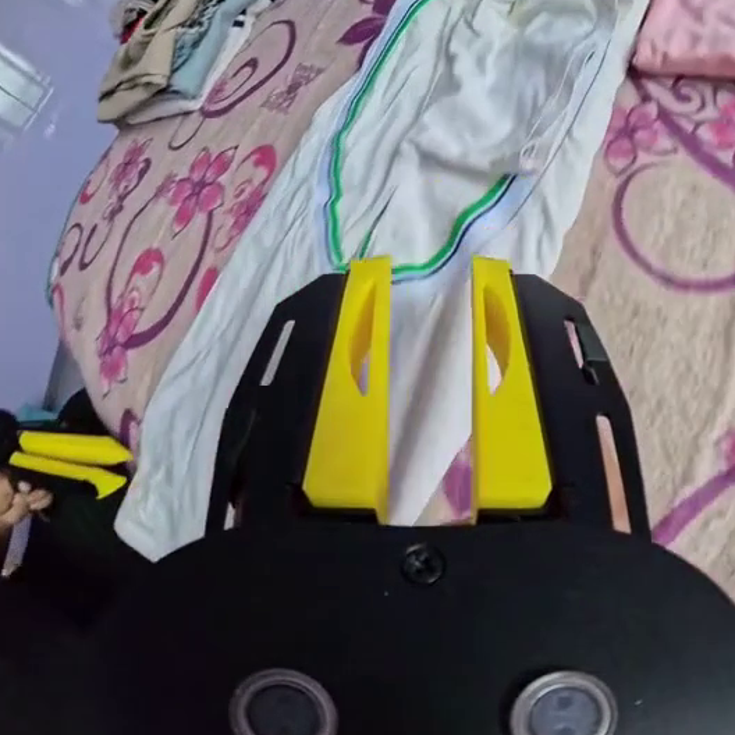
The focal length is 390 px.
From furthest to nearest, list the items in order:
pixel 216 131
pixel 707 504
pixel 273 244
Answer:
pixel 216 131, pixel 273 244, pixel 707 504

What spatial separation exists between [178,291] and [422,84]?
31.7 centimetres

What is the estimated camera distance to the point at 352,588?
0.05 meters

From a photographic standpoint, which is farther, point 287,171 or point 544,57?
point 287,171

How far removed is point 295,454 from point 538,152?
8.84 inches

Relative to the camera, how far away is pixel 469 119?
234 millimetres

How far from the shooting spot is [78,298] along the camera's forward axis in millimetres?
563

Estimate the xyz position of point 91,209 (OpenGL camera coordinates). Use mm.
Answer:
(-579, 277, -662)

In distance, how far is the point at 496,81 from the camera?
225 millimetres

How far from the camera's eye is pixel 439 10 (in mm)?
261

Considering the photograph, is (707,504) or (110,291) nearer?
(707,504)

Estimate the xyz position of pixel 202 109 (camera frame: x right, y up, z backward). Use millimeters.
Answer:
(-278, 382, -506)

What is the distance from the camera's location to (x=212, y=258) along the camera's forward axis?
0.37 metres

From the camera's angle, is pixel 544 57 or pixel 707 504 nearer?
pixel 707 504

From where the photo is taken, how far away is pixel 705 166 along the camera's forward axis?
0.476ft

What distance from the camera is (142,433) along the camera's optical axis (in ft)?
1.24

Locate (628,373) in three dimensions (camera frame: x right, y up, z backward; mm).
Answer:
(125, -9, -167)

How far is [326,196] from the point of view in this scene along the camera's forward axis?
284mm

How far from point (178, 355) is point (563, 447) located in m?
0.36

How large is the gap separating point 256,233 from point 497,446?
1.035 feet

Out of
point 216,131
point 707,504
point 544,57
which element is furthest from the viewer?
point 216,131

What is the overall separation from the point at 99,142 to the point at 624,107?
2.72 meters

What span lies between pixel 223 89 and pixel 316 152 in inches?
13.90
